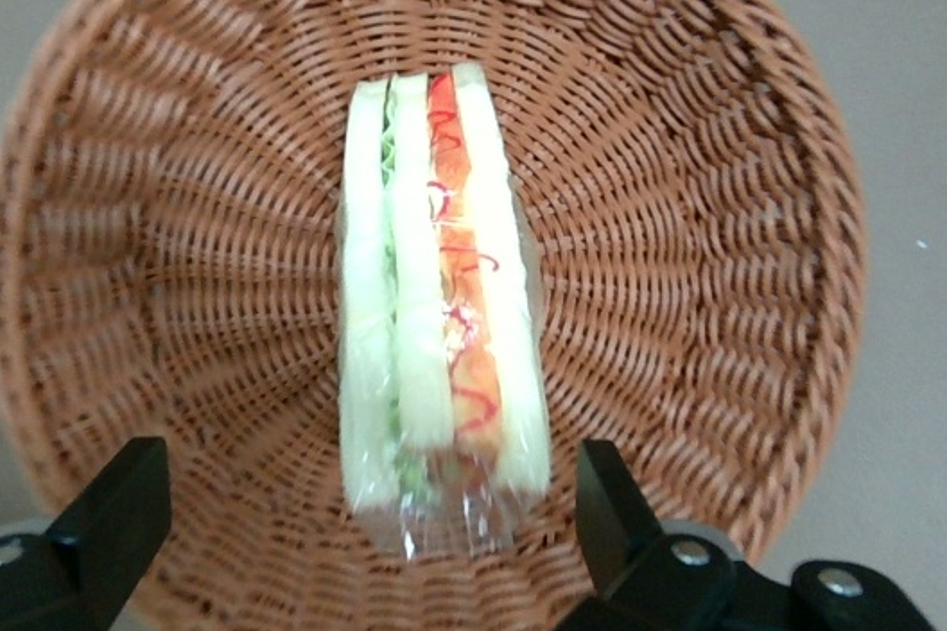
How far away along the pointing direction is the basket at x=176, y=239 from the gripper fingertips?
Along where the gripper points, the separation between its tips and the basket at x=176, y=239 is 11.1 centimetres.
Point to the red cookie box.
The camera can't see the red cookie box from here.
